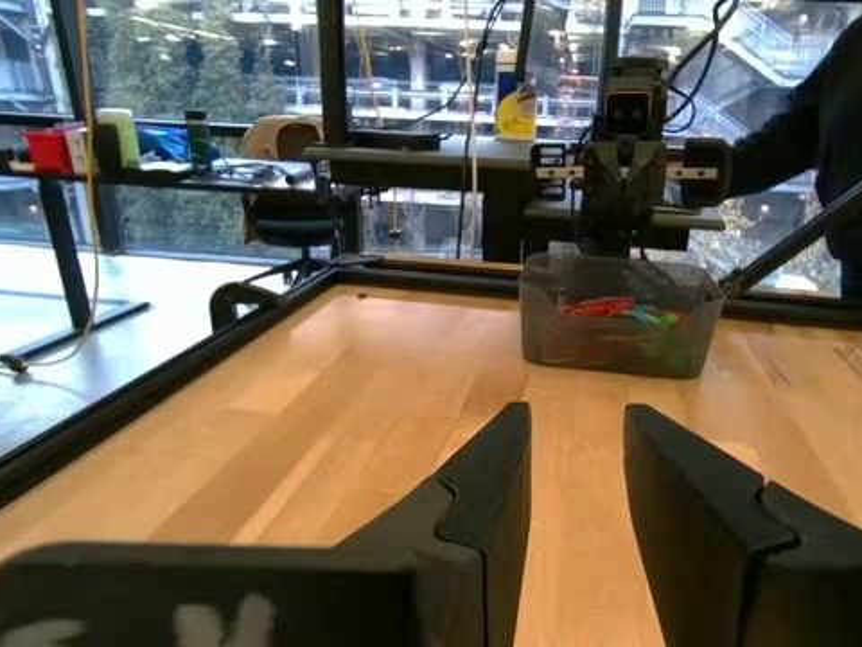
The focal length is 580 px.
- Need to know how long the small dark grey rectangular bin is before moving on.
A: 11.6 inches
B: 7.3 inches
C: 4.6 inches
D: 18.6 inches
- B
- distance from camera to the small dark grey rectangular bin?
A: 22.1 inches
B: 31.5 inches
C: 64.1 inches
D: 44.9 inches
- A
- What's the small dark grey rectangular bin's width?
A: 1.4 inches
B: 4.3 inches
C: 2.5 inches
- B
